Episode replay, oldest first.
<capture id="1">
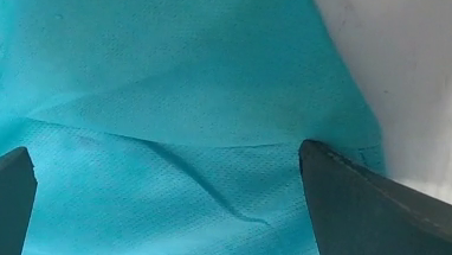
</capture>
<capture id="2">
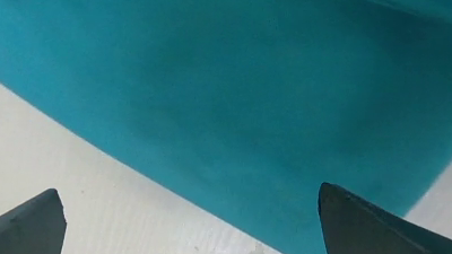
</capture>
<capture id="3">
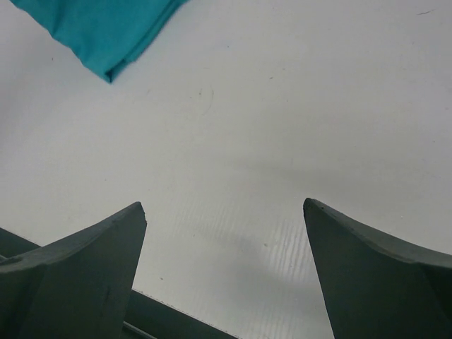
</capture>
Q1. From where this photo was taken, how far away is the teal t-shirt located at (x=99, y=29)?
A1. 14.8 inches, roughly.

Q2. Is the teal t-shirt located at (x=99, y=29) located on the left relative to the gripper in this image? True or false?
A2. True.

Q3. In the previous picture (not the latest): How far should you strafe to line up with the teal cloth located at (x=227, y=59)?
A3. Close to 0.6 inches right.

